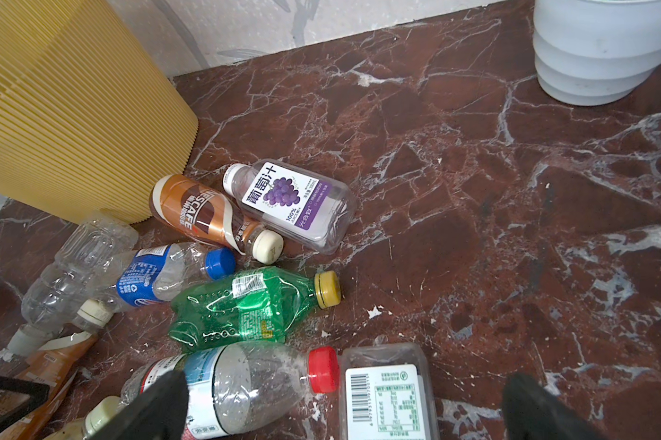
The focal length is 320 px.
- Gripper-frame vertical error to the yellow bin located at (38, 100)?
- 3.4 cm up.
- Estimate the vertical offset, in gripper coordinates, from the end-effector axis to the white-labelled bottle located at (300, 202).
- 5.9 cm down.
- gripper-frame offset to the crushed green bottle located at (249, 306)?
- 8.1 cm left / 12.6 cm down / 16.4 cm forward.
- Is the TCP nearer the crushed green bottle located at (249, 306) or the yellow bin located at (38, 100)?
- The crushed green bottle.
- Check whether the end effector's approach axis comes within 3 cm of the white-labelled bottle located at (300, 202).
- Nope.
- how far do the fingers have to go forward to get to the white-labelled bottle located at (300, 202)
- 23.1 cm.
